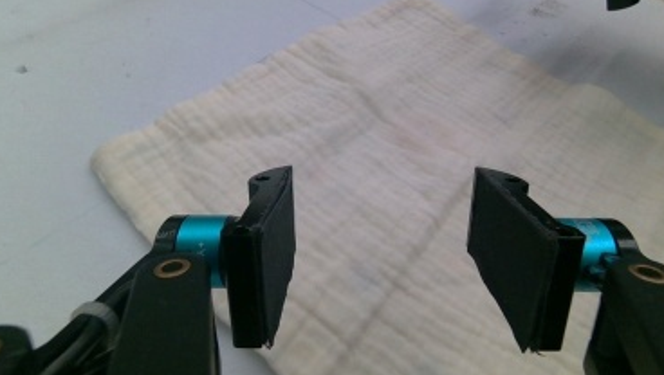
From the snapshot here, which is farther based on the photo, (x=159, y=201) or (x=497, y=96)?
(x=497, y=96)

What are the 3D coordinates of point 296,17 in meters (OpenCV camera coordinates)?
(-0.027, -0.133, 0.302)

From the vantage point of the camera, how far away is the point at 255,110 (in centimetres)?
23.6

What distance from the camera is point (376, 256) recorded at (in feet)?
0.617

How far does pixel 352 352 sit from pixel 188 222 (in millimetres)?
105

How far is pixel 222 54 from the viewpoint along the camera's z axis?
26.3 centimetres

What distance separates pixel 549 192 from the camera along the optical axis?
0.740 ft

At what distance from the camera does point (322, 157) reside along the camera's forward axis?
22.1 centimetres

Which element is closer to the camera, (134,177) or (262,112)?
(134,177)

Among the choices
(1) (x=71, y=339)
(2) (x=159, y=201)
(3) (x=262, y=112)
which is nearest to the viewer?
(1) (x=71, y=339)

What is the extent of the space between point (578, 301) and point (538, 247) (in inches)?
5.80

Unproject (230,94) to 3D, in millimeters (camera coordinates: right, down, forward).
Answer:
(-63, -57, 242)

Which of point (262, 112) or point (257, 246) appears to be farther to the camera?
point (262, 112)

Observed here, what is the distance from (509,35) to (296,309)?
29.3 centimetres

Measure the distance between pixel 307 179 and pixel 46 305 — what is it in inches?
4.87

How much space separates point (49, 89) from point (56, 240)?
0.103 m

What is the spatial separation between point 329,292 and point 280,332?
0.027m

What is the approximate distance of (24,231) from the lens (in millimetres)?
175

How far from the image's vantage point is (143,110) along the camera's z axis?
0.225m

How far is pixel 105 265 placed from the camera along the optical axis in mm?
170

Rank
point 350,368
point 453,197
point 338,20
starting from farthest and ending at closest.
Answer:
point 338,20
point 453,197
point 350,368

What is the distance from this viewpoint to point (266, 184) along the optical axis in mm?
96

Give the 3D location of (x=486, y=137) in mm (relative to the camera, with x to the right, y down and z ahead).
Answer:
(98, -32, 246)
